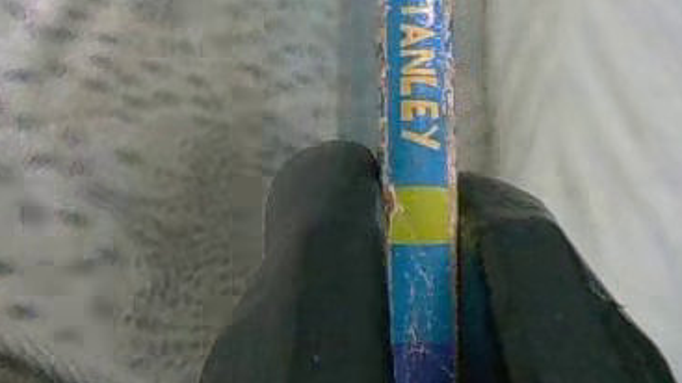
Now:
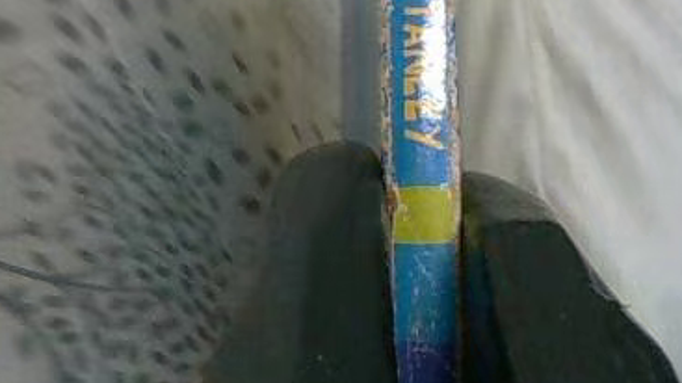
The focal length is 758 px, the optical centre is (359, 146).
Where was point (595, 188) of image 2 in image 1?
hidden
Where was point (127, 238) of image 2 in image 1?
[194, 199]
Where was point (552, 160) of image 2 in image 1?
hidden
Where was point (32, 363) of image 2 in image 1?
[132, 239]
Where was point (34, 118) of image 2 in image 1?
[159, 129]
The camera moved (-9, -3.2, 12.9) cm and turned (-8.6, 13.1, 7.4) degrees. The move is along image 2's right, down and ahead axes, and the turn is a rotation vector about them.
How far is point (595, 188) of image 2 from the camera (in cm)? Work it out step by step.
Same point in image 1: hidden, so can't triangulate
Estimated depth ~ 30.7 cm
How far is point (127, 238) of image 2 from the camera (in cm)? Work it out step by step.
Same point in image 1: (194, 199)
Lens distortion: small
Corrected for the turn = (194, 199) rotated by (8.6, -13.1, -7.4) degrees = (2, 119)
Shift in x = 2 - 127 = -125 px
Pixels from centre = 2 - 359 = -357 px
Depth = (focal length * move right - pixels from centre * move ahead) / shift = (758 * (-9) - (-357) * 12.9) / (-125) = (-6822 - (-4605.3)) / (-125) = -2216.7 / (-125) = 17.7 cm
